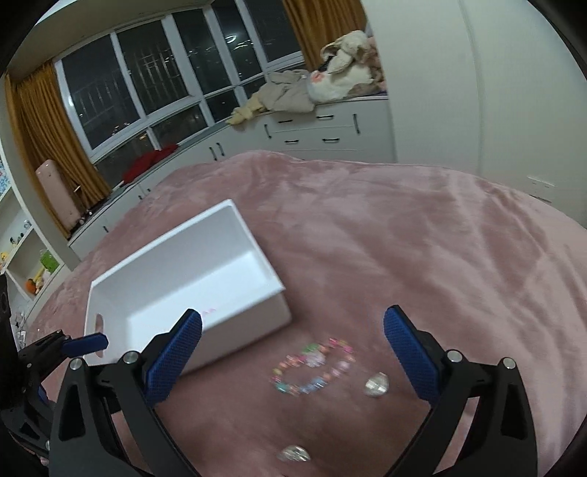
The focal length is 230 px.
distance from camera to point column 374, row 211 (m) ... 0.34
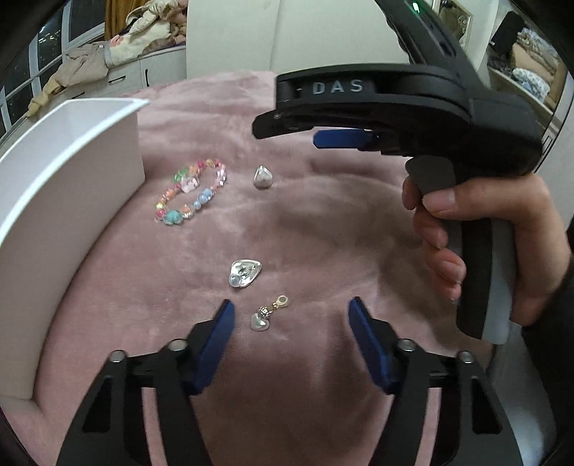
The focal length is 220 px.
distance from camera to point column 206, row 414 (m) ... 0.10
